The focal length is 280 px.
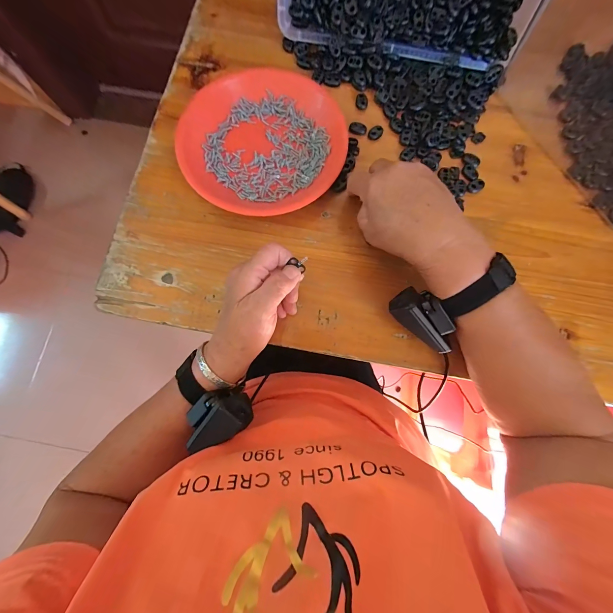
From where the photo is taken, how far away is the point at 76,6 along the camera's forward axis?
0.975m

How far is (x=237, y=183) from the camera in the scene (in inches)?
13.43

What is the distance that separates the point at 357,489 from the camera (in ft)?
0.660

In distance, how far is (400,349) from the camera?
31.3 centimetres

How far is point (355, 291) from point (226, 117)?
0.275 meters

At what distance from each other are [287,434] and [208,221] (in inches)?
9.90

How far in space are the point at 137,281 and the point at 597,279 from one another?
0.536 m

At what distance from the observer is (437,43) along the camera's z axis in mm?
359

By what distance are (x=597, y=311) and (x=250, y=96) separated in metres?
0.489

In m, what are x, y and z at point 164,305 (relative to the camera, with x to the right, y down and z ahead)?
(-0.159, -0.001, 0.317)

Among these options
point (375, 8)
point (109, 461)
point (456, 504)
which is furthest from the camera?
point (375, 8)

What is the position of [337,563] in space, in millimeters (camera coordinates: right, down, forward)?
(17, 145, 160)

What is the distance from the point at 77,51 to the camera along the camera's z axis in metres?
1.077

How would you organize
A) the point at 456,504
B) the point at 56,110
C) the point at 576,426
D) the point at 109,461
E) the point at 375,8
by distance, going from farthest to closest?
the point at 56,110
the point at 375,8
the point at 109,461
the point at 576,426
the point at 456,504

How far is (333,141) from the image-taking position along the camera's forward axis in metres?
0.340

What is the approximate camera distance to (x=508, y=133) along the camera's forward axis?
36.7 centimetres

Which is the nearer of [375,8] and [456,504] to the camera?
[456,504]

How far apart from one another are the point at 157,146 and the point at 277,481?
1.312 ft

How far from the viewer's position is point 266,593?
0.512 ft

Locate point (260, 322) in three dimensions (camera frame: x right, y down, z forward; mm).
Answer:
(-39, 14, 237)

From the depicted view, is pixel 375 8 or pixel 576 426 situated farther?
pixel 375 8

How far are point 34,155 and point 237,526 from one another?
1696mm

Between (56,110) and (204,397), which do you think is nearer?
(204,397)
